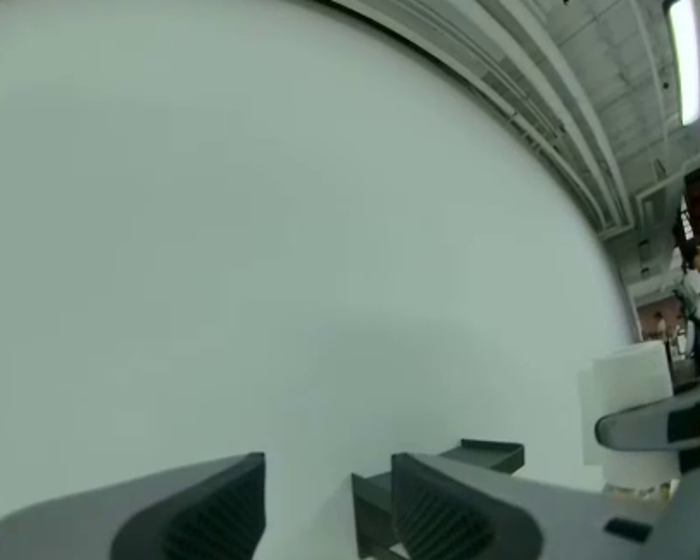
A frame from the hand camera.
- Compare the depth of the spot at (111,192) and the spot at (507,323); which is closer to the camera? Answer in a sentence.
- In the comparison between the spot at (111,192) and the spot at (507,323), the closer to the camera is the spot at (111,192).
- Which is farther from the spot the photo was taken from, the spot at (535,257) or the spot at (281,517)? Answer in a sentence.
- Out of the spot at (535,257) and the spot at (281,517), the one further from the camera is the spot at (535,257).
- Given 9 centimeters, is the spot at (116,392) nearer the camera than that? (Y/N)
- N
